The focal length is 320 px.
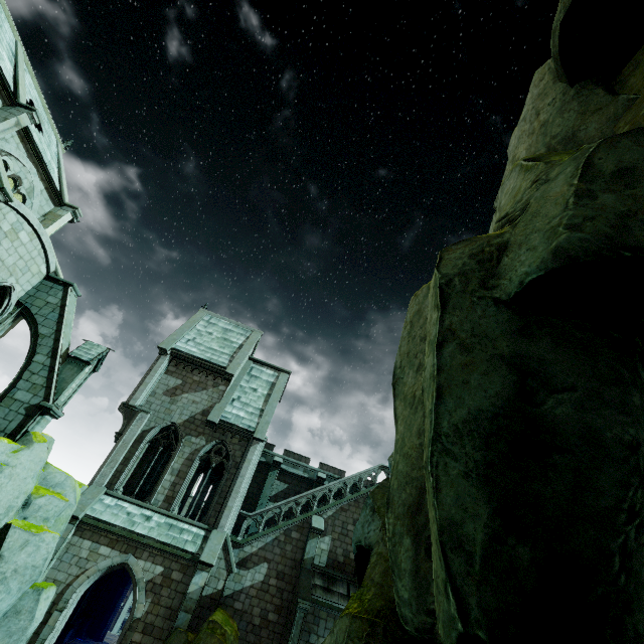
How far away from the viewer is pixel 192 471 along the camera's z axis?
18.6 m

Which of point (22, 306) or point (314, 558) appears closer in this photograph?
point (22, 306)

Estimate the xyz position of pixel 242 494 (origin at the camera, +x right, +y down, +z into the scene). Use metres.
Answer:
(-4.59, 9.91, 18.48)

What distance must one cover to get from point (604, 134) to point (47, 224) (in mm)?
25439

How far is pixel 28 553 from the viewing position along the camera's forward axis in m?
12.0

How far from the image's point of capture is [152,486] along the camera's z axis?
25.9 meters

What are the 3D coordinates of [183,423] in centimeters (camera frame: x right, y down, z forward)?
(-861, 629, 2003)

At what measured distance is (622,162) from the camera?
3.38m

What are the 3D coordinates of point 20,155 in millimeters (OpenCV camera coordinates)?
(-16028, -8857, 17125)

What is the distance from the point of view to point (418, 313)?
6.30 metres

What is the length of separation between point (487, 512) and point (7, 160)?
24.6 metres

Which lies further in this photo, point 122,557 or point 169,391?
point 169,391

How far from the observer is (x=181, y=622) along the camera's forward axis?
14.4m

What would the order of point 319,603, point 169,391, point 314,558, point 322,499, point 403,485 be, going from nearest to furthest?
1. point 403,485
2. point 319,603
3. point 314,558
4. point 169,391
5. point 322,499

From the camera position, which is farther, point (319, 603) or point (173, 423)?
point (173, 423)

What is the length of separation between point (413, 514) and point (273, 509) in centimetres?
1786

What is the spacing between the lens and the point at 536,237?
12.1 ft

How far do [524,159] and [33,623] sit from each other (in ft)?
67.7

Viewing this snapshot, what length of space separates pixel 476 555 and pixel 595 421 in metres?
1.48

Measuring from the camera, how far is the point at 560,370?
3.01 meters

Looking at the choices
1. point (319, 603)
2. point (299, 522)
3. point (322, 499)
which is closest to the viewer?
point (319, 603)

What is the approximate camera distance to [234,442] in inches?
792

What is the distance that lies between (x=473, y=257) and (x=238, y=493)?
1889 centimetres
